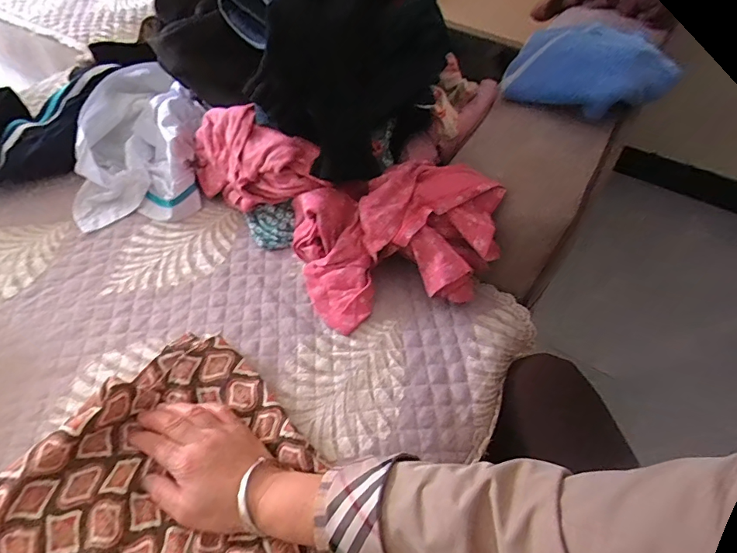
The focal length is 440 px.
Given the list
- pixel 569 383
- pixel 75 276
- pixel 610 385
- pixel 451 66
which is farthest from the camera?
pixel 610 385

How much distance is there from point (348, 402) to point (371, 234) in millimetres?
199

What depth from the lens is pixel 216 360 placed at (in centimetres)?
47.7

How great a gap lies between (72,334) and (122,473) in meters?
0.197

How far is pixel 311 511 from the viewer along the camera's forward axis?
0.360 m

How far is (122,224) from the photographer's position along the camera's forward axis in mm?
640

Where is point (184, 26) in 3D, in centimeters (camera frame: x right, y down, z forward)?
(-24.5, -33.3, 59.1)

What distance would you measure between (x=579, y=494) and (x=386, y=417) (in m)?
0.219

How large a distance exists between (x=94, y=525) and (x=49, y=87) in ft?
2.870

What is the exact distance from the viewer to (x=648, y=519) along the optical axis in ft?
0.805

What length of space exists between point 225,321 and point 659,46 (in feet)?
2.379

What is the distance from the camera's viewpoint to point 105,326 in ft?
1.736

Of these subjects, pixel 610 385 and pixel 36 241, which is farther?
pixel 610 385

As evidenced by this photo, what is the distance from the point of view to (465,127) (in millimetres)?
650

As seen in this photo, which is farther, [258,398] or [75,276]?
[75,276]

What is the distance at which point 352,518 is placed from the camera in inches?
13.45

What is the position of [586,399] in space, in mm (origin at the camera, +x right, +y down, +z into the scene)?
(252, 142, 513)

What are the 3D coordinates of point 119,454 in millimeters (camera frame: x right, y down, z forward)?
(-237, 169, 423)

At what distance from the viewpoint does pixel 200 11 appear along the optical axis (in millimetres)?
579

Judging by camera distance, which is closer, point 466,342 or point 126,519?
point 126,519

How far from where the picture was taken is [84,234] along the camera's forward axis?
621mm

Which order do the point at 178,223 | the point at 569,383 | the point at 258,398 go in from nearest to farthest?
the point at 258,398, the point at 569,383, the point at 178,223

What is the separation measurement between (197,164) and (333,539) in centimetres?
55.8
